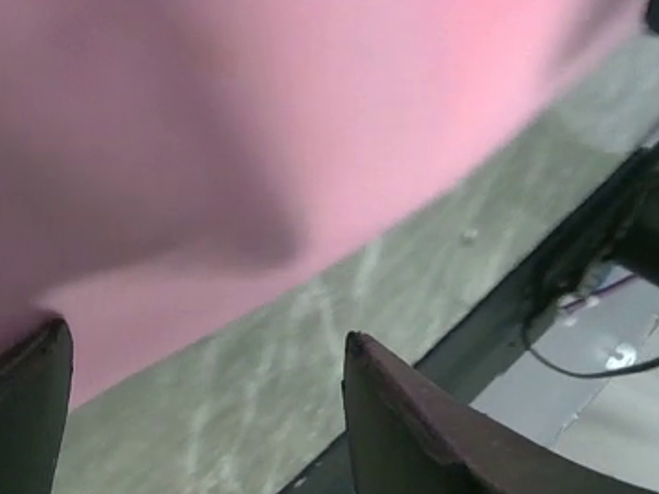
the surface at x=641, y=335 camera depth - 96.3 cm
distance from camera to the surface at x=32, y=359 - 11.8 cm
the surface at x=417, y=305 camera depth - 35.7 cm
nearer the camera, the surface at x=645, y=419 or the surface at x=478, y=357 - the surface at x=478, y=357
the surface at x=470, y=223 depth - 34.9 cm
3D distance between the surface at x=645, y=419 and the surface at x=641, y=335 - 30.1 cm
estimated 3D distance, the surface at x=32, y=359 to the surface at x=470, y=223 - 26.0 cm
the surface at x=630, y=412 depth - 120.2 cm
